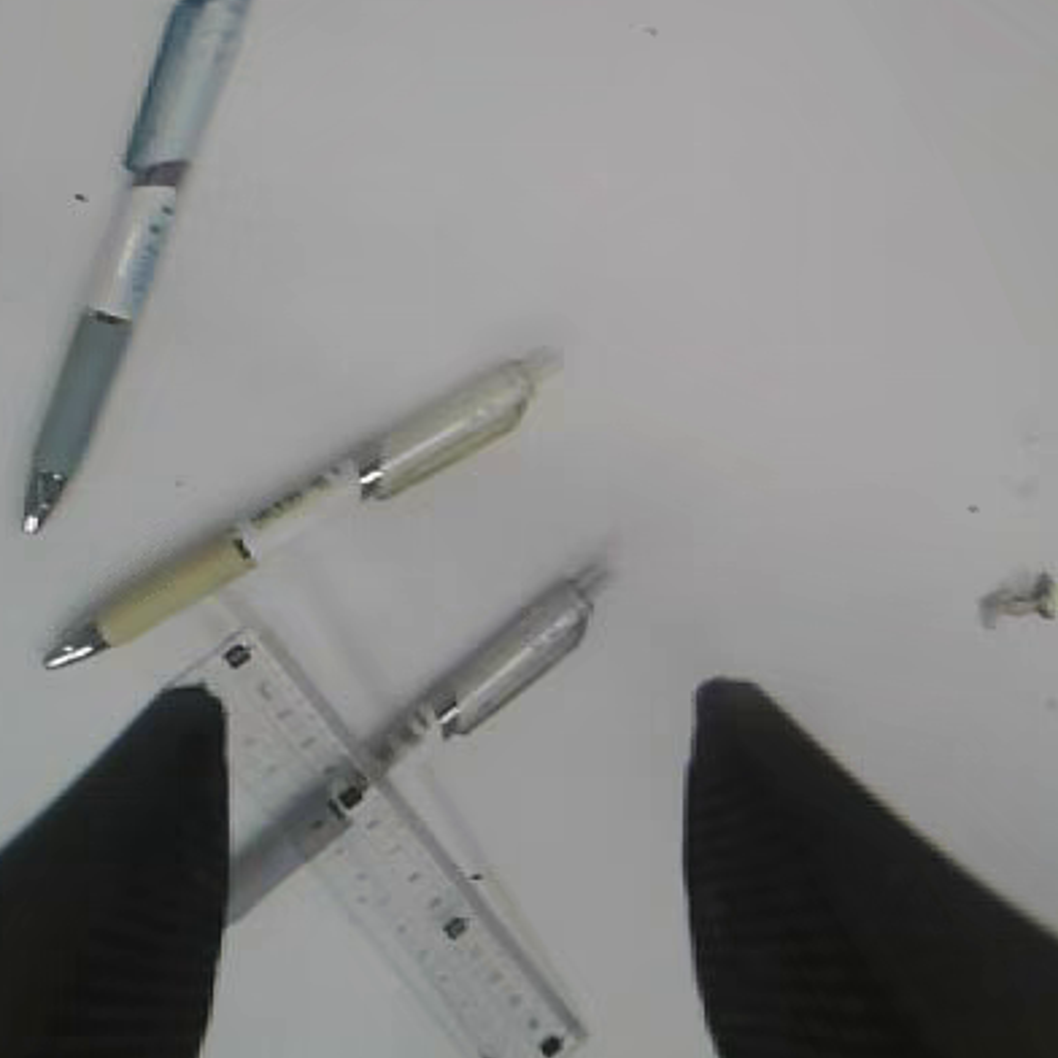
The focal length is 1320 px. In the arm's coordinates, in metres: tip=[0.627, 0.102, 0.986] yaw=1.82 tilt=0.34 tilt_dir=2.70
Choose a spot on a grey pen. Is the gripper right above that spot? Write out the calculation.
Grey pen: at (449, 705)
Spot straight below the gripper: (260, 464)
Offset right in the picture ~ 0.047 m
Offset up in the picture ~ -0.063 m
Picture right, in the arm's axes = (cos(yaw), sin(yaw)) = (cos(1.82), sin(1.82)) = (-0.247, 0.969)
Picture up, in the arm's axes = (-sin(yaw), cos(yaw)) = (-0.969, -0.247)
Move = offset right * picture right + offset up * picture up = 0.047 * (-0.247, 0.969) + (-0.063) * (-0.969, -0.247) = (0.049, 0.061) m
New position = tip + move = (0.627, 0.102) + (0.049, 0.061) = (0.676, 0.163) m
Distance to move = sqrt(0.049**2 + 0.061**2) = 0.078 m
Lined up (within 0.02 m)? 0.078 >= 0.02, so no
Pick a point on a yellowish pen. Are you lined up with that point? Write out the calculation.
Yellowish pen: at (300, 503)
Spot straight below the gripper: (260, 464)
Offset right in the picture ~ 0.009 m
Offset up in the picture ~ -0.009 m
Picture right, in the arm's axes = (cos(yaw), sin(yaw)) = (cos(1.82), sin(1.82)) = (-0.247, 0.969)
Picture up, in the arm's axes = (-sin(yaw), cos(yaw)) = (-0.969, -0.247)
Move = offset right * picture right + offset up * picture up = 0.009 * (-0.247, 0.969) + (-0.009) * (-0.969, -0.247) = (0.006, 0.011) m
New position = tip + move = (0.627, 0.102) + (0.006, 0.011) = (0.633, 0.113) m
Distance to move = sqrt(0.006**2 + 0.011**2) = 0.013 m
Lined up (within 0.02 m)? 0.013 < 0.02, so yes
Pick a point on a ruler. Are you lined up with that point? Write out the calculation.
Ruler: at (408, 878)
Spot straight below the gripper: (260, 464)
Offset right in the picture ~ 0.038 m
Offset up in the picture ~ -0.111 m
Picture right, in the arm's axes = (cos(yaw), sin(yaw)) = (cos(1.82), sin(1.82)) = (-0.247, 0.969)
Picture up, in the arm's axes = (-sin(yaw), cos(yaw)) = (-0.969, -0.247)
Move = offset right * picture right + offset up * picture up = 0.038 * (-0.247, 0.969) + (-0.111) * (-0.969, -0.247) = (0.098, 0.064) m
New position = tip + move = (0.627, 0.102) + (0.098, 0.064) = (0.725, 0.166) m
Distance to move = sqrt(0.098**2 + 0.064**2) = 0.117 m
Lined up (within 0.02 m)? 0.117 >= 0.02, so no
